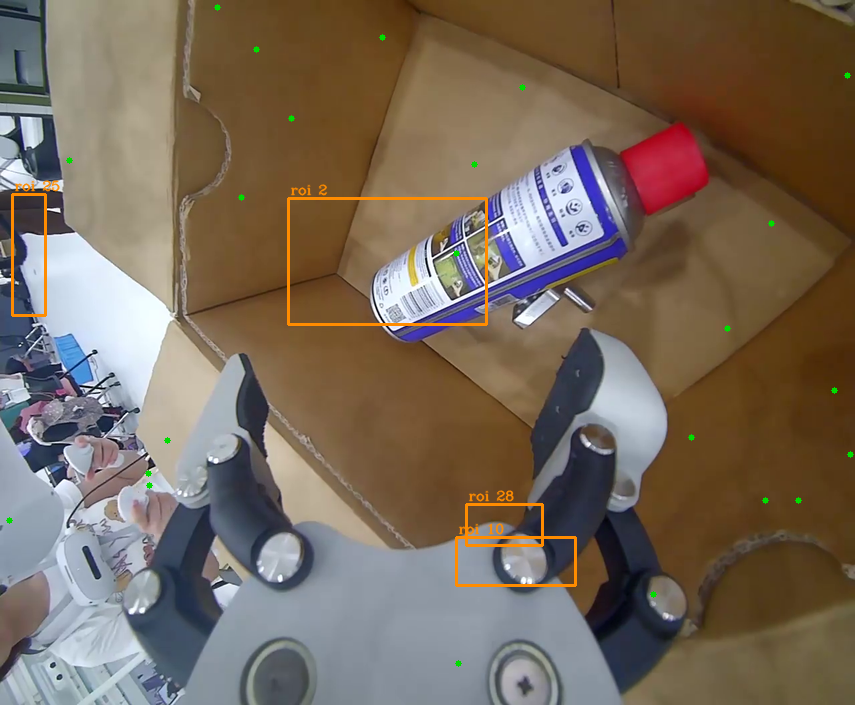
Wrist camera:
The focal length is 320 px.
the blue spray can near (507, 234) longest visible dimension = 8 inches
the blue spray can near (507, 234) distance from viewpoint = 7 inches
